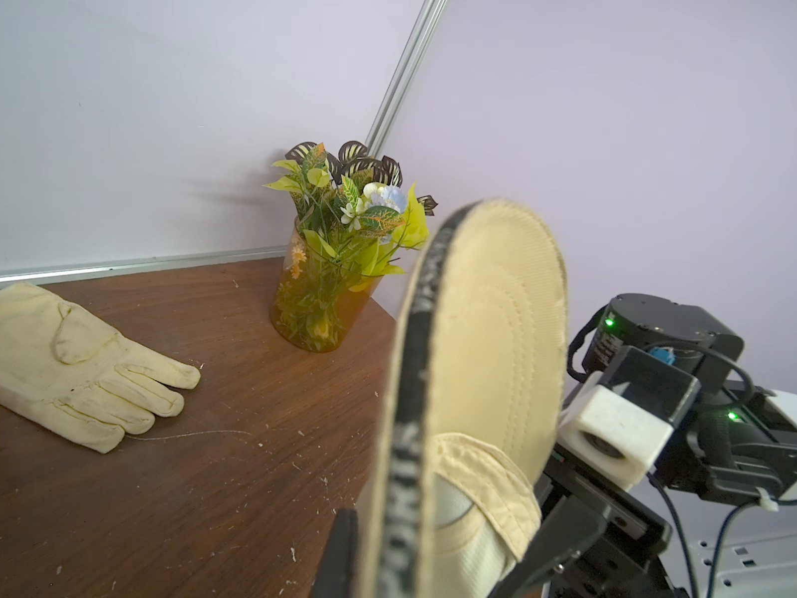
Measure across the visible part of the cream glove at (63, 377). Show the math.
Actual size ≈ 13.1 cm
Edge pixels: (39, 424), (96, 317)
Size in pixels = √((96 − 39)² + (424 − 317)²) = 121 px
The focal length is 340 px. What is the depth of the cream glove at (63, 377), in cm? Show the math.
Distance from the camera = focal length × actual size ÷ size in pixels = 340 × 13.1 ÷ 121 = 36.8 cm
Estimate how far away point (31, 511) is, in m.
0.282
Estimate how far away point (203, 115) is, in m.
0.460
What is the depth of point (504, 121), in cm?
59.1
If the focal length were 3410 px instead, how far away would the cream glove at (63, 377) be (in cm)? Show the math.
Distance from the camera = focal length × actual size ÷ size in pixels = 3410 × 13.1 ÷ 121 = 369.2 cm
